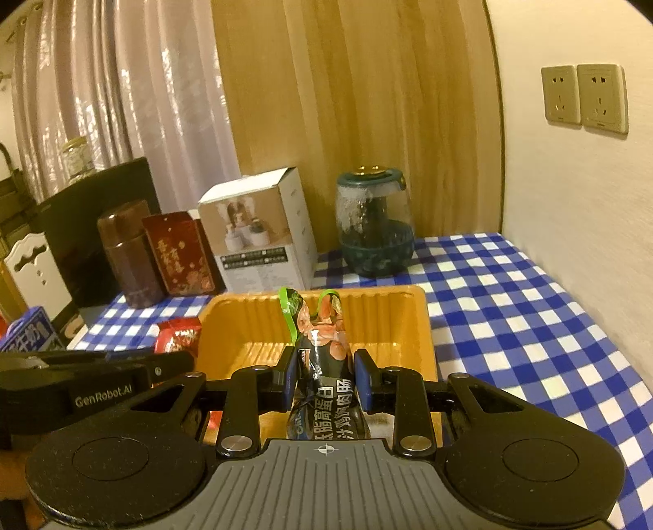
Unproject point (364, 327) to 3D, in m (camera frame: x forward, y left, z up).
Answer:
(0.362, -0.046, -0.055)

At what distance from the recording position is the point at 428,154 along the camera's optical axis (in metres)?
0.505

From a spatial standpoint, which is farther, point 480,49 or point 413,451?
point 480,49

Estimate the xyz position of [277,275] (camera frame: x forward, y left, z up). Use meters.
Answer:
(0.468, 0.075, 0.010)

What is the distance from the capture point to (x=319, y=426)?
114 millimetres

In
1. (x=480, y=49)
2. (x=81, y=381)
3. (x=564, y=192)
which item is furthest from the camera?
(x=480, y=49)

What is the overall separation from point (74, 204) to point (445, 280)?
0.935 m

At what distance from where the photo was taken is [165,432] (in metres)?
0.055

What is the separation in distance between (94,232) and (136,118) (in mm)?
889

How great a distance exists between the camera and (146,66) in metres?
1.052

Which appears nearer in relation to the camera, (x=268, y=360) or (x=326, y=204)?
(x=268, y=360)

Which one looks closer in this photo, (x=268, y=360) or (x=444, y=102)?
(x=268, y=360)

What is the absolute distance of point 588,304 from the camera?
31.8cm

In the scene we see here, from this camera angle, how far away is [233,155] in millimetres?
1328

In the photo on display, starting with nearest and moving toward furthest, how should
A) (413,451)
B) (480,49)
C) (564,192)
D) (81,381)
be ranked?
(413,451) < (81,381) < (564,192) < (480,49)

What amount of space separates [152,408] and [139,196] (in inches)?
37.65

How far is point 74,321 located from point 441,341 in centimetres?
167.0

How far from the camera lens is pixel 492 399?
73mm

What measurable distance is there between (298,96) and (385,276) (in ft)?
1.132

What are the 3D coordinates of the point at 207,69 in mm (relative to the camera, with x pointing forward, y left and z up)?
(1095, 555, 999)

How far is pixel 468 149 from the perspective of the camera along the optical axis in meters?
0.495

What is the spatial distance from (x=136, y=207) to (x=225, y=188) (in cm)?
19.8

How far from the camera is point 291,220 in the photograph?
17.17 inches
